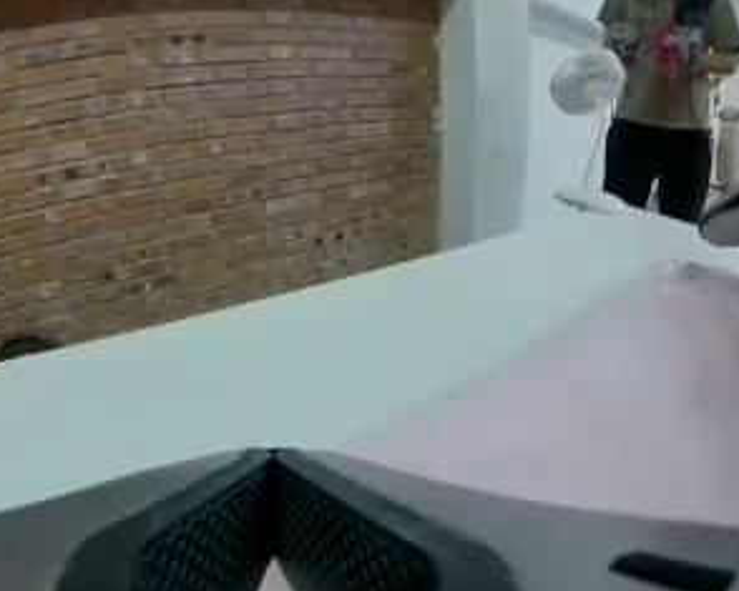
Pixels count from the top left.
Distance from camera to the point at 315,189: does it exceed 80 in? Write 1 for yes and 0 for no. 0
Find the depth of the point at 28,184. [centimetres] 76.9 cm.
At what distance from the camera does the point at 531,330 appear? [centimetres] 30.0 cm.
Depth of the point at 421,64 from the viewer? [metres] 1.498 m.
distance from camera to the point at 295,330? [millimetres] 292 mm.
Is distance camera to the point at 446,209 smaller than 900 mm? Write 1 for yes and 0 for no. 0
